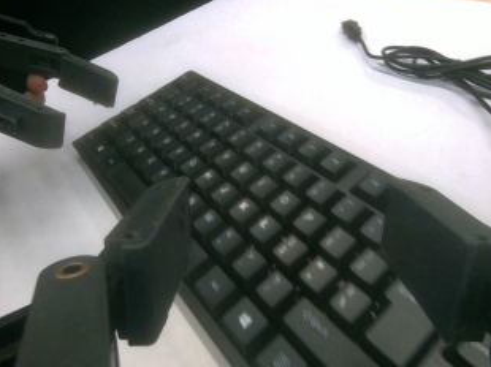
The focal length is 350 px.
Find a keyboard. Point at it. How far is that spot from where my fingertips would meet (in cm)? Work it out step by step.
Where the fingertips would meet: at (283, 197), depth: about 11.2 cm
Keyboard: at (296, 299), depth: about 15.5 cm
Ahead = object depth - fingertip depth = 15.5 - 11.2 = 4.3 cm
Right of the fingertips: about 1.0 cm
Down from the fingertips: about 4.9 cm
Total distance = sqrt(ahead^2 + right^2 + down^2) = sqrt(4.3^2 + 1.0^2 + 4.9^2) = 6.6 cm
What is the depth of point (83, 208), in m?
0.255
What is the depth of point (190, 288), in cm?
17.4
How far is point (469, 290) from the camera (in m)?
0.068
